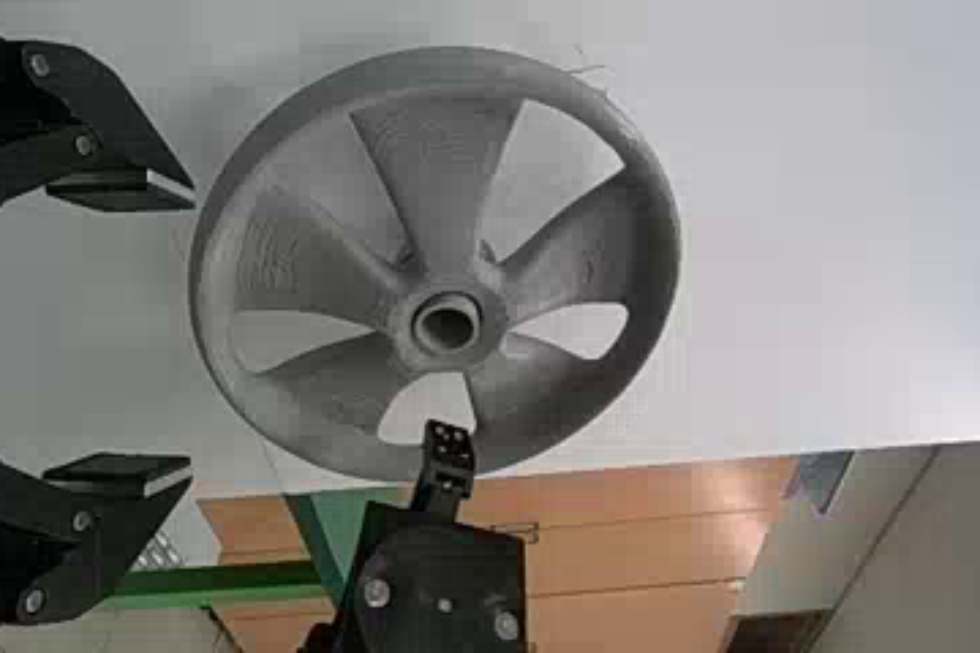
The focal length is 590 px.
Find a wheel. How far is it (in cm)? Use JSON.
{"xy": [442, 178], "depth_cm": 30.7}
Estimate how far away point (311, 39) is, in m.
0.35
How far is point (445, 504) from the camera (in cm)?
31.0
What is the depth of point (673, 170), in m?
0.40
